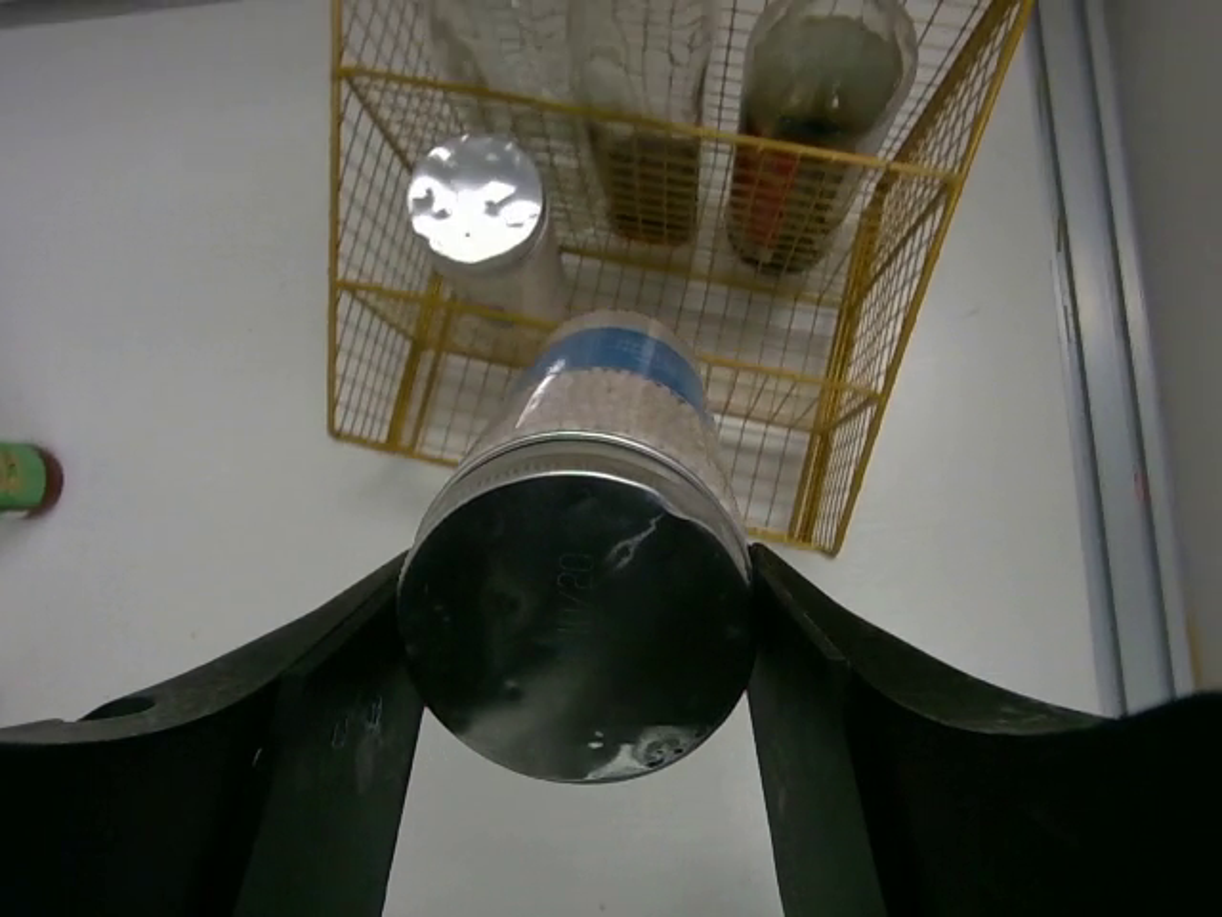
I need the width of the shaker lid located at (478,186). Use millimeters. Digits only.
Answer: 56
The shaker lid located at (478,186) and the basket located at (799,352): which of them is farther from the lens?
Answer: basket
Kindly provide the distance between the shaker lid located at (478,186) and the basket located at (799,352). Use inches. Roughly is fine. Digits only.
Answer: 10
